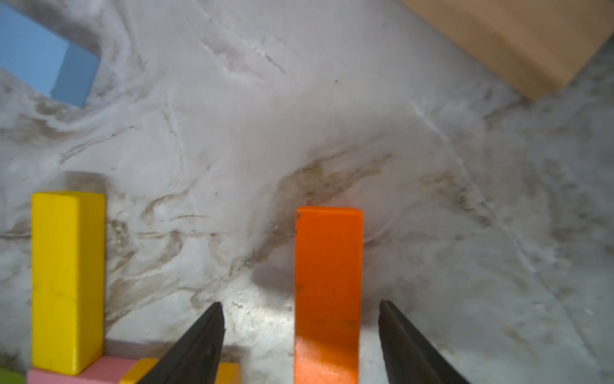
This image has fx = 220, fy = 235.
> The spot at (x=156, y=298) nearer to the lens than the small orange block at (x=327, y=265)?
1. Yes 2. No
2. No
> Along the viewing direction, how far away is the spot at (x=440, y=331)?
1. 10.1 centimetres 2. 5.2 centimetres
1. 10.1 centimetres
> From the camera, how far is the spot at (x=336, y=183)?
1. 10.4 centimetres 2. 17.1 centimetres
1. 10.4 centimetres
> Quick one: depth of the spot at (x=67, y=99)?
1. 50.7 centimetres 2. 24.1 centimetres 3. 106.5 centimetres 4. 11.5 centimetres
4. 11.5 centimetres
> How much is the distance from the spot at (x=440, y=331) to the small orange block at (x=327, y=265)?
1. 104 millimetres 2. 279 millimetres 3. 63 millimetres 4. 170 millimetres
3. 63 millimetres
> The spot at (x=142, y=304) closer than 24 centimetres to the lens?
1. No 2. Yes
2. Yes
